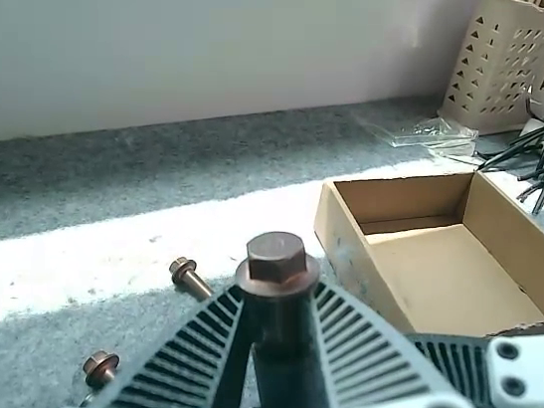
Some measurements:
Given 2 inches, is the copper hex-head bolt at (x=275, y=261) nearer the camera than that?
No.

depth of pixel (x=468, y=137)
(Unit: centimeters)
51.2 centimeters.

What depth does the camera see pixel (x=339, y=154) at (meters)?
0.481 meters.

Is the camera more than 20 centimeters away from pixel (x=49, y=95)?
Yes.

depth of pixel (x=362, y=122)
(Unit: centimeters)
54.7 centimeters.

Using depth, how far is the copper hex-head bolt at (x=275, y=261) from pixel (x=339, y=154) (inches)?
15.1 inches.

